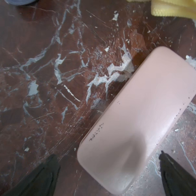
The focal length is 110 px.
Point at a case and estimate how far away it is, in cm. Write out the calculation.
Position in the image: (138, 110)
Edge pixels: (94, 178), (185, 61)
Size in pixels = sqrt((185 - 94)^2 + (178 - 61)^2) = 148 px
Actual size ≈ 16.0 cm
Depth = focal length * actual size / size in pixels = 110 * 16.0 / 148 = 11.9 cm
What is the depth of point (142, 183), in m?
0.144
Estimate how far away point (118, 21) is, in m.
0.167
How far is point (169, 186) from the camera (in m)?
0.079
